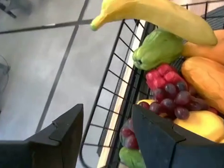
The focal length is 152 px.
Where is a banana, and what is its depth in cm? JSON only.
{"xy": [156, 17], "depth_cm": 22.6}
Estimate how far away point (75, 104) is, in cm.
153.3
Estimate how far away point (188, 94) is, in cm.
20.4
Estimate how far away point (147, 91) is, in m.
0.304
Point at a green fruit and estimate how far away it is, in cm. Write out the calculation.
Pixel: (158, 46)
Edge pixels: (143, 40), (171, 62)
Apparent size = sqrt((171 - 143)^2 + (62 - 40)^2) = 36 px
Actual size: about 6.1 cm
Depth = focal length * actual size / apparent size = 152 * 6.1 / 36 = 25.8 cm
